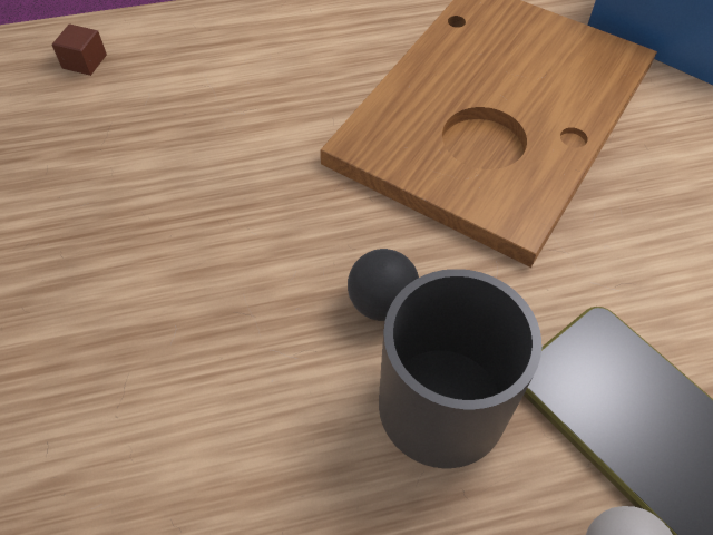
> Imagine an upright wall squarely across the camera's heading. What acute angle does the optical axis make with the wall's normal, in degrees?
57°
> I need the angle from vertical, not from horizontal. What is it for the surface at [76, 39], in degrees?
90°
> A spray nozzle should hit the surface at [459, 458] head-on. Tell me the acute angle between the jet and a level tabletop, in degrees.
1°
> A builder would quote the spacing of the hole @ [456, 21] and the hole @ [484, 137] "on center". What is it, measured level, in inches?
4.5 in
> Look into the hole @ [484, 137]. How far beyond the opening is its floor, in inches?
0.4 in
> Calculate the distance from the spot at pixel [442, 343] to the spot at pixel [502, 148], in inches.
6.2 in
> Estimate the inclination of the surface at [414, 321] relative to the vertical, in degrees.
0°
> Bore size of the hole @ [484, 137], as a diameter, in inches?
2.2 in
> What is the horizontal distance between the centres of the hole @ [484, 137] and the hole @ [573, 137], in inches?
2.3 in
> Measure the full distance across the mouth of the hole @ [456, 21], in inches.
0.5 in
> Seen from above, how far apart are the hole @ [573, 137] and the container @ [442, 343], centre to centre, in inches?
7.9 in
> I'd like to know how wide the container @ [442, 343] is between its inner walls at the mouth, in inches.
2.4 in
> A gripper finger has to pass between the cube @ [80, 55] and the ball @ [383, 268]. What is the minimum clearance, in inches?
10.1 in
